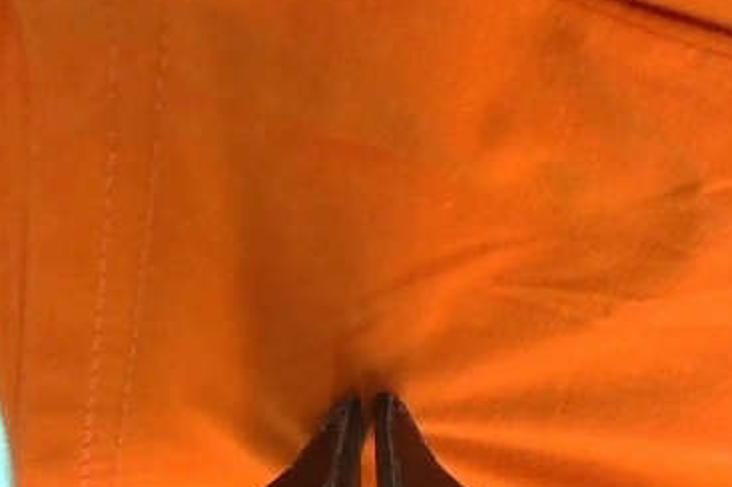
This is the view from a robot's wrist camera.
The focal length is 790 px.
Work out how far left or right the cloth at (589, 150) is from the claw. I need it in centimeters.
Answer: 3.4 right
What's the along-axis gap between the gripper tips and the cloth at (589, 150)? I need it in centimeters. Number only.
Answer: 1.3
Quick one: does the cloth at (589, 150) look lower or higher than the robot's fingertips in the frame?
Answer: higher
